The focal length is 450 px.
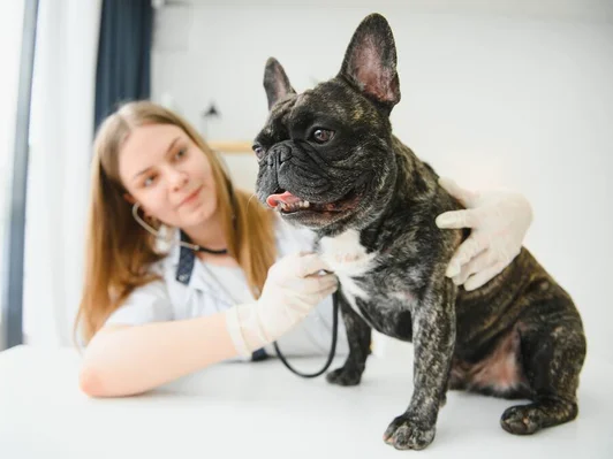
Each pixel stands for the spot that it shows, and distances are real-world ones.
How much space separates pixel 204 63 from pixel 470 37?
41 centimetres

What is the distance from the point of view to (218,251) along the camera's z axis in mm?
1091

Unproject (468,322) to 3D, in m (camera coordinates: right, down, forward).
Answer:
(0.25, 0.15, 0.71)

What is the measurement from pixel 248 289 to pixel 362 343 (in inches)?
11.9

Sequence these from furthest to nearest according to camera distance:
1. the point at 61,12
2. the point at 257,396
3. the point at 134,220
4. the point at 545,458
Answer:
the point at 134,220 > the point at 257,396 > the point at 61,12 > the point at 545,458

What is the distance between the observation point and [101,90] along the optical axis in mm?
980

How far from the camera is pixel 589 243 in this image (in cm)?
57

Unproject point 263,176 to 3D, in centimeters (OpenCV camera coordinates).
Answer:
(-5, -7, 56)

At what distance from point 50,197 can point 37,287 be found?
18 cm

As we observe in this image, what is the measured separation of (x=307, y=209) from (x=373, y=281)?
0.53 ft

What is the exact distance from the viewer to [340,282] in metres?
0.72

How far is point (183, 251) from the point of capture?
111 centimetres

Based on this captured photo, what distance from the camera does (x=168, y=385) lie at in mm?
847

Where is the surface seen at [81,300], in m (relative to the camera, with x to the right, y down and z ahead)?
(-0.49, 0.16, 0.98)

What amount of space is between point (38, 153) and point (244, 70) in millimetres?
409

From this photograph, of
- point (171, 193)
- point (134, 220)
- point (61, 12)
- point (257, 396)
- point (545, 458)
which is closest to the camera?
point (545, 458)

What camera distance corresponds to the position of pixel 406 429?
57 centimetres

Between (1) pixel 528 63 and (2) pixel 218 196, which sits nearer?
(1) pixel 528 63

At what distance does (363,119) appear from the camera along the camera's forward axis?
1.83ft

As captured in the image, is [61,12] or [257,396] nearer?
[61,12]

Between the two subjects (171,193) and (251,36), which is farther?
(171,193)

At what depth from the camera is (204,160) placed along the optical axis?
104 cm

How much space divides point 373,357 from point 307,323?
0.18 metres
